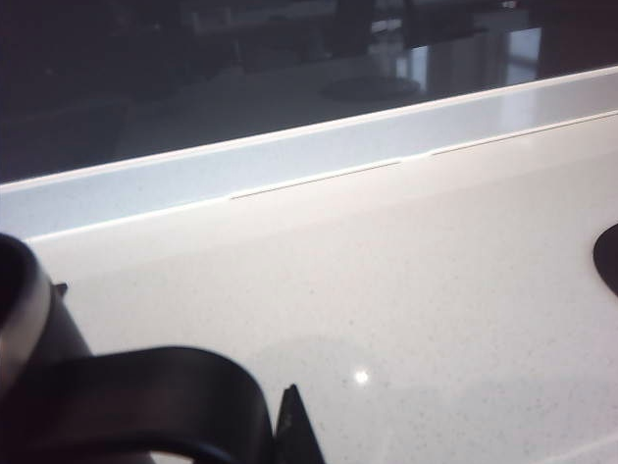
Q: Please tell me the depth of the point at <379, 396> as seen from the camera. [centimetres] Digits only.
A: 21.9
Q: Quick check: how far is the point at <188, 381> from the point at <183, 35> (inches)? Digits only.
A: 16.4
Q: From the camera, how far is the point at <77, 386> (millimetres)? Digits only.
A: 66
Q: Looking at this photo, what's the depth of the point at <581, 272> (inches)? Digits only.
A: 11.4
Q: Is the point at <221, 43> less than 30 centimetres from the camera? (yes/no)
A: No.
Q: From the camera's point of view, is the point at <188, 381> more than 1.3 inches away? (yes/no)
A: Yes.
